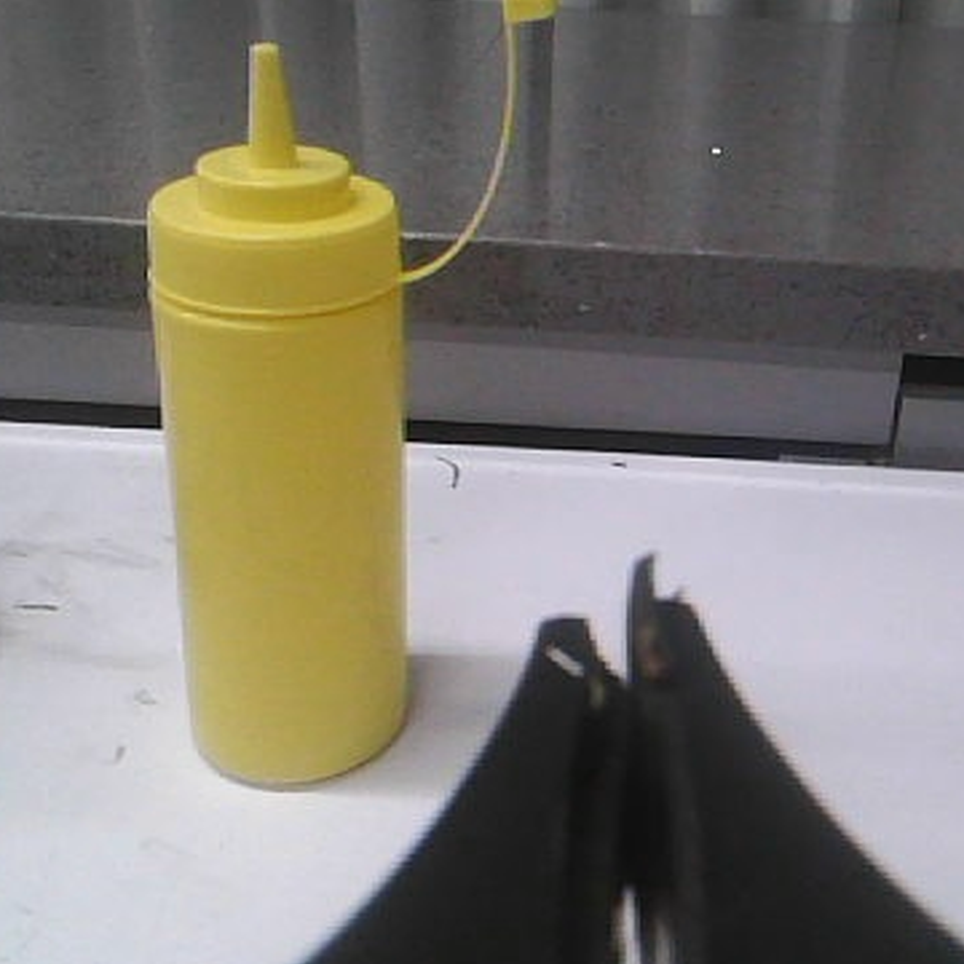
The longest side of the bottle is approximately 20 cm.
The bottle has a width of 6 cm.
